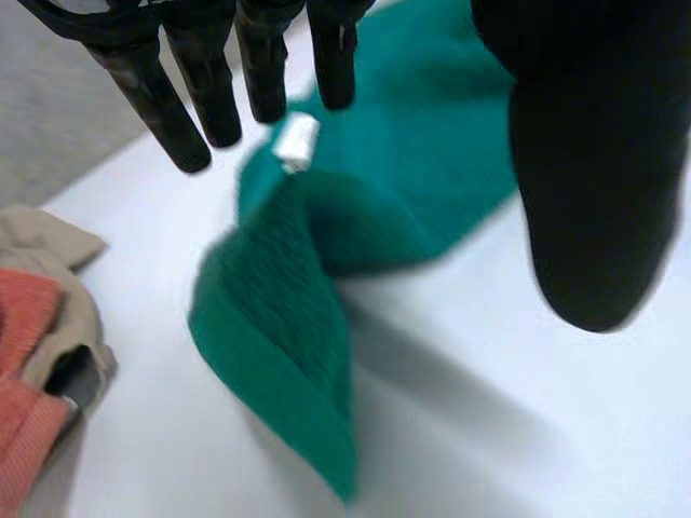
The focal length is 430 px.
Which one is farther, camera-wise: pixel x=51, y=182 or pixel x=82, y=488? pixel x=51, y=182
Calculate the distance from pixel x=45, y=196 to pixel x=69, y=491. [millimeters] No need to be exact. ~494 millimeters
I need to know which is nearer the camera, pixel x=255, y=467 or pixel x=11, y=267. pixel x=255, y=467
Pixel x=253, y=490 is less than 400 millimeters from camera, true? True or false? true
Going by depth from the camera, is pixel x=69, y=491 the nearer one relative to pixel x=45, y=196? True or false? true
